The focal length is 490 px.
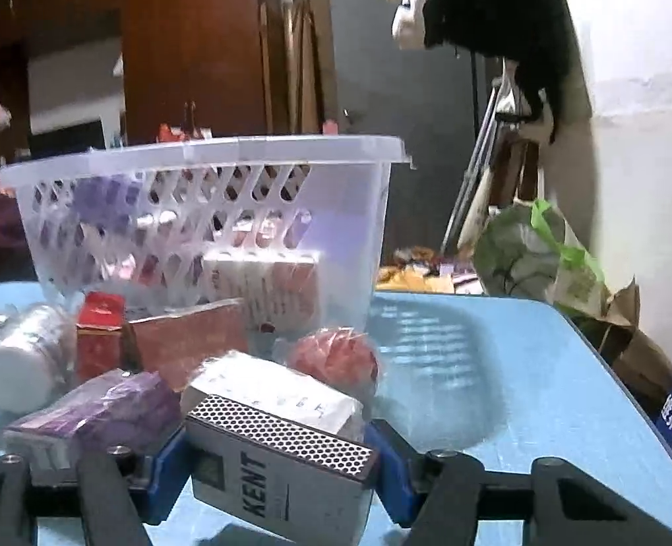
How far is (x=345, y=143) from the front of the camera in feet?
0.800

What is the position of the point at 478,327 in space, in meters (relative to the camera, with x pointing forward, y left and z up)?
(0.344, -0.103, -0.038)

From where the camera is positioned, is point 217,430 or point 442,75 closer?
point 217,430

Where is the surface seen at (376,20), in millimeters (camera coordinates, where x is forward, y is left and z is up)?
(2439, -248, 1385)

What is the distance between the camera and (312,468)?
0.350 feet

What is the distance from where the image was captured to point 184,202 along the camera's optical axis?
0.265 meters

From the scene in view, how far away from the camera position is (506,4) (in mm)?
1082

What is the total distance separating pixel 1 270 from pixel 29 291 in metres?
0.562

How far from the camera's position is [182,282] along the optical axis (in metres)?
0.290

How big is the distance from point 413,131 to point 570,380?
8.225 feet

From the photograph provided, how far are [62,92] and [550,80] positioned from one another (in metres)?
3.041

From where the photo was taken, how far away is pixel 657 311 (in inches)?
30.27

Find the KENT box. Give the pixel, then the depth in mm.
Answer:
(285, 478), 110 mm

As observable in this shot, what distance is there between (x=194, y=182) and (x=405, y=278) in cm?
105.7

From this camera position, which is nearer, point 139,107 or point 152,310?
point 152,310

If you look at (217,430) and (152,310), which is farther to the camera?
(152,310)

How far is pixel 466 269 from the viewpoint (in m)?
1.437

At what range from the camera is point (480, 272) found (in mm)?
899
